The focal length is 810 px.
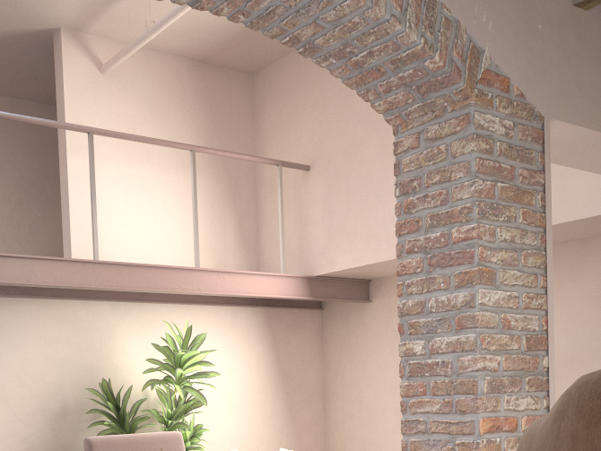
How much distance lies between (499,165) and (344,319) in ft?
16.3

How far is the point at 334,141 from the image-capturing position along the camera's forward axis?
288 inches

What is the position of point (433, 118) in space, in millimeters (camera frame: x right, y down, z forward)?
(492, -378, 3236)

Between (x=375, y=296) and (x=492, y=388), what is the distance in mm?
4745

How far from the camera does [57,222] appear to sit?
862 centimetres

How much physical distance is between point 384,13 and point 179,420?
4.95 m

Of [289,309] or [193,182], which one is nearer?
[193,182]

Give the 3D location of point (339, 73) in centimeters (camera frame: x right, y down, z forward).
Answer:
(14, -53, 322)

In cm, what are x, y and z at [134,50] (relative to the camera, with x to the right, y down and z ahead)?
(-132, -133, 690)

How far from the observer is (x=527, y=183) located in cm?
324

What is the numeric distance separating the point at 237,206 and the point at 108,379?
7.13 feet

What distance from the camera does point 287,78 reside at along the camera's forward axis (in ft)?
26.0

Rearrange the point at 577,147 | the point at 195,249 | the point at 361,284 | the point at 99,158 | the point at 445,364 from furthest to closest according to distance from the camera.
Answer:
the point at 361,284, the point at 99,158, the point at 195,249, the point at 577,147, the point at 445,364

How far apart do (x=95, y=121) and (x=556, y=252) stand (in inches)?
153

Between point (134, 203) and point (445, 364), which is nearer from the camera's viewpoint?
point (445, 364)

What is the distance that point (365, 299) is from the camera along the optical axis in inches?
303

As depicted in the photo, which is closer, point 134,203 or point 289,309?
point 134,203

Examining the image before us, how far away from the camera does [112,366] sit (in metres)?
6.72

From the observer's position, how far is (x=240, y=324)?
7621 millimetres

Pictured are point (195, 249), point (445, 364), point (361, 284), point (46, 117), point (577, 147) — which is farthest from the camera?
point (46, 117)

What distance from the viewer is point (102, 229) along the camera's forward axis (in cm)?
703

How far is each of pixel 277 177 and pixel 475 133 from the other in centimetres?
432

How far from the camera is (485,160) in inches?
122
